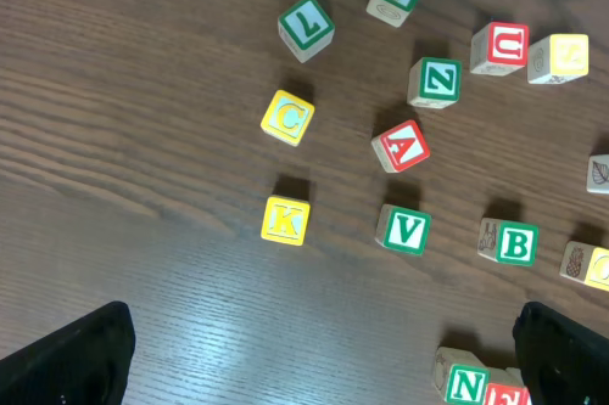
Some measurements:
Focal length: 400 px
How much distance separates the camera from the small wooden cube located at x=306, y=26, in cm? Answer in a sentence.
The small wooden cube located at x=306, y=26 lies at roughly 27.6 centimeters from the camera.

Is the yellow block located at x=289, y=112's width under 6.5 centimeters? Return a boolean.
true

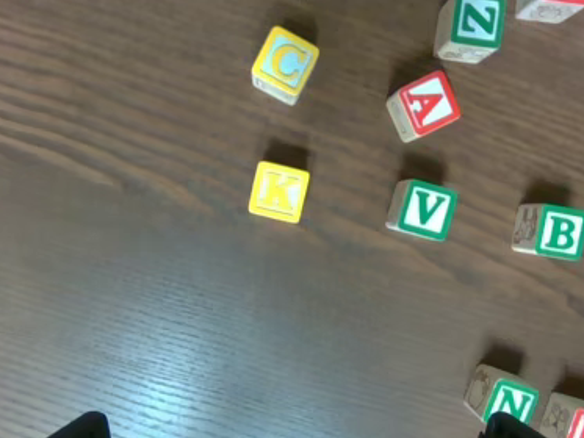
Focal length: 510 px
How much distance separates the camera from the yellow block located at x=279, y=182, in cm? Answer in a sentence.
The yellow block located at x=279, y=182 lies at roughly 29.0 centimeters from the camera.

Is the yellow cube located at x=285, y=60's width under 1.4 centimeters? Return a boolean.
false

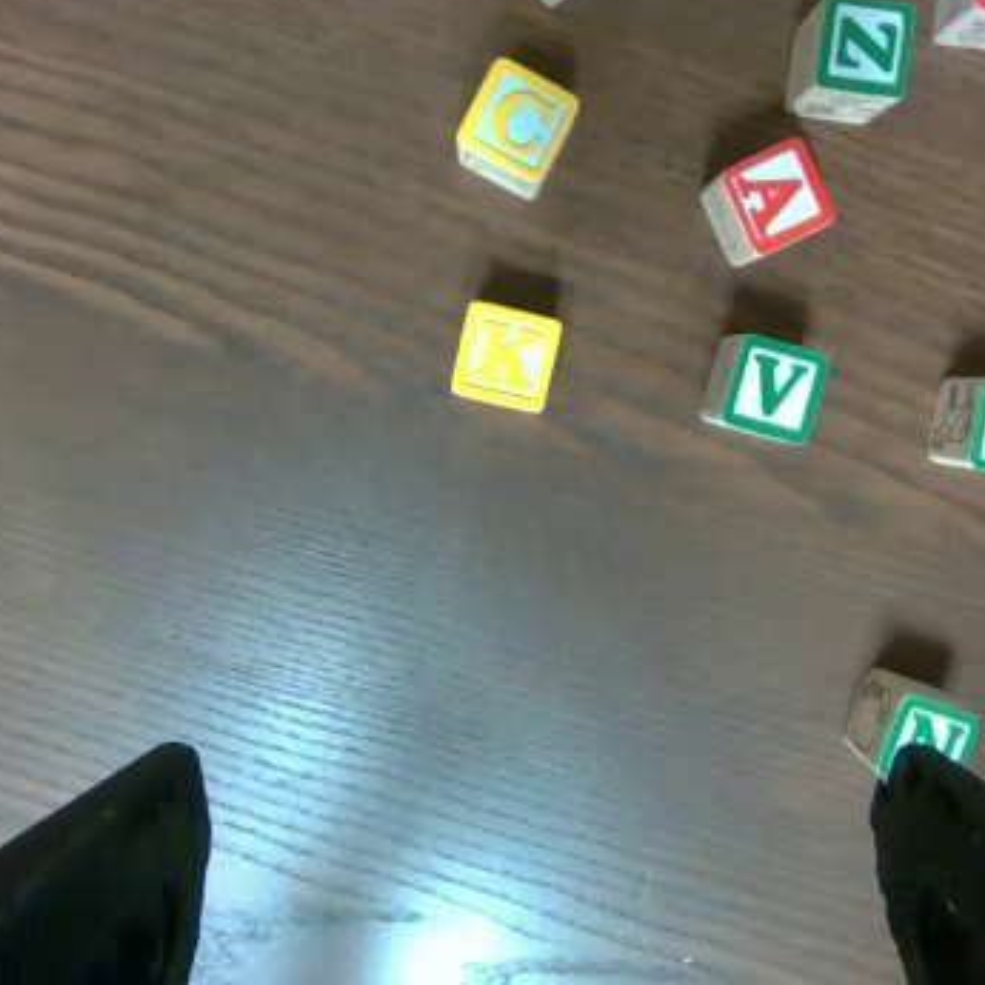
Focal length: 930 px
How much distance separates the camera from the small wooden cube located at x=855, y=38, in cm? Answer in a sentence.
The small wooden cube located at x=855, y=38 lies at roughly 29.0 centimeters from the camera.

